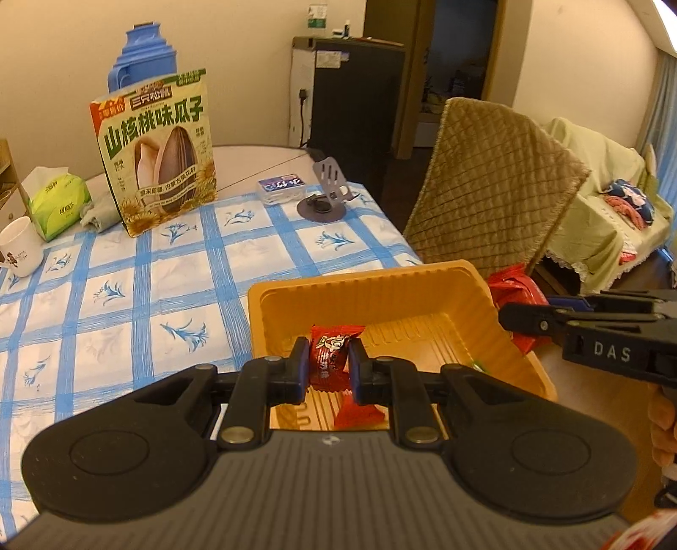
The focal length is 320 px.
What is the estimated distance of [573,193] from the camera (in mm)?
534

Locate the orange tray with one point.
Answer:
(487, 309)

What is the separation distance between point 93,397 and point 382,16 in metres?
2.967

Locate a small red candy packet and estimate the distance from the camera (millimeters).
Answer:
(329, 361), 135 millimeters

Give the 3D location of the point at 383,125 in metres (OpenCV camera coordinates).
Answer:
(0.176, -0.465, 0.950)

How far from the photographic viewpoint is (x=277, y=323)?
1.102ft

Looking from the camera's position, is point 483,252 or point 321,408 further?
point 483,252

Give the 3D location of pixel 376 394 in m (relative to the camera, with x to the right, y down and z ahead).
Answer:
(0.015, 0.040, 0.094)

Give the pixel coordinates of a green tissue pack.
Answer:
[57, 205]

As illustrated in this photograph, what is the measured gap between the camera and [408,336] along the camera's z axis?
36.9cm

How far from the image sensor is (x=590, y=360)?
11.1 centimetres

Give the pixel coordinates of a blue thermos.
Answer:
(142, 57)

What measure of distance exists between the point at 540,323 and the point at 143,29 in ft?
2.240

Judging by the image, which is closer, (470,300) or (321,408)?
(321,408)

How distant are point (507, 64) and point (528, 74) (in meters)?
0.146

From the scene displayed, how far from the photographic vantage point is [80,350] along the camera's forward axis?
11.68 inches

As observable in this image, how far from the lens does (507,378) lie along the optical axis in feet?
0.967

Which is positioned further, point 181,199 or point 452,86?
point 452,86

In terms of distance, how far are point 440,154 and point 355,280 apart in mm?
650

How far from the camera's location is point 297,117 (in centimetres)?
101.9

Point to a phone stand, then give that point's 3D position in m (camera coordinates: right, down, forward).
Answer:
(326, 193), at (-0.006, -0.120, 0.503)

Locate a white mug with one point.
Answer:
[19, 246]

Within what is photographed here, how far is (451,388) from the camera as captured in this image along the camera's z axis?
0.083 metres
